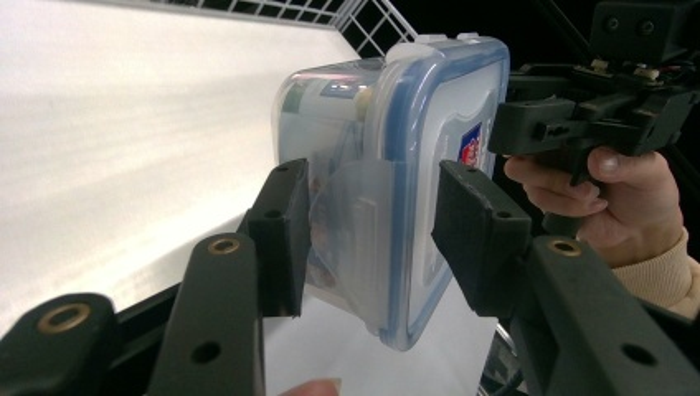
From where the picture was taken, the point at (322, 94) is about twelve centimetres away.
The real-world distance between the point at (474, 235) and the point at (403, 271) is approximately four centimetres.
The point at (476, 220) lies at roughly eight centimetres from the camera.
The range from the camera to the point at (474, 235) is eight centimetres.
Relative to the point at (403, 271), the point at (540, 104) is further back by five centimetres.
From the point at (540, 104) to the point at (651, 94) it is seven centimetres.
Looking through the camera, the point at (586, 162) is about twenty centimetres away.
